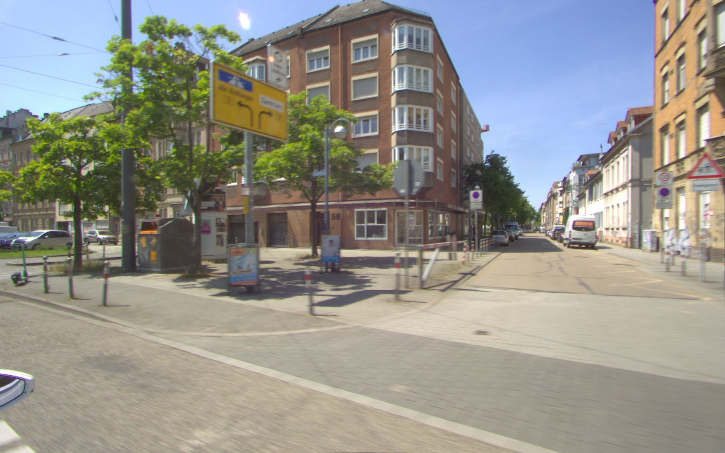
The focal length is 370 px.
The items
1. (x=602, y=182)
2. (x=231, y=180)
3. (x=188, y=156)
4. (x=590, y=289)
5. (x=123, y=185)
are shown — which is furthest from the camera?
(x=602, y=182)

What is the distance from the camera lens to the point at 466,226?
164 ft

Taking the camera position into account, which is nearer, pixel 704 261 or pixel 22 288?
pixel 22 288

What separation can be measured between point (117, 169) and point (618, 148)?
36.4m

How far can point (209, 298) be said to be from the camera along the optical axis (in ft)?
26.8

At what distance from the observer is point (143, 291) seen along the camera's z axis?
29.7 ft

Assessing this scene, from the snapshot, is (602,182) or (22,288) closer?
(22,288)

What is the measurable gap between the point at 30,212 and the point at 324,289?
227 ft

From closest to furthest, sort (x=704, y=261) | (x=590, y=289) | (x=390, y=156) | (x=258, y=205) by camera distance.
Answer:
(x=590, y=289)
(x=704, y=261)
(x=390, y=156)
(x=258, y=205)

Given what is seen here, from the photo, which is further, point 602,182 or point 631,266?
point 602,182

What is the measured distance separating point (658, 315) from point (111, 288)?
38.7ft

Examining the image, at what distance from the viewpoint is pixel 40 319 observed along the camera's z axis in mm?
6634

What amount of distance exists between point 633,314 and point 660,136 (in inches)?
851

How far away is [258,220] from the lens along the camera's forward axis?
32549mm

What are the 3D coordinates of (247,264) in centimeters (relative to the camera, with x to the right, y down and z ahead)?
(-273, 70, 881)

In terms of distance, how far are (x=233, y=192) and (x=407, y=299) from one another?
96.5 feet

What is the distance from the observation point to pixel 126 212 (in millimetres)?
12763

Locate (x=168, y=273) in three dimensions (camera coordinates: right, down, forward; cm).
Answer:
(-624, 123, 1192)

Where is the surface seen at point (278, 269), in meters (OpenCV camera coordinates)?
(-2.98, 1.23, 13.17)

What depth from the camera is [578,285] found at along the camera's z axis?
392 inches

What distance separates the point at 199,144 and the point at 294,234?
1955cm

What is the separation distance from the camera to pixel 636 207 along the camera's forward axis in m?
27.8

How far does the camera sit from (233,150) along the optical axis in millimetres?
10687
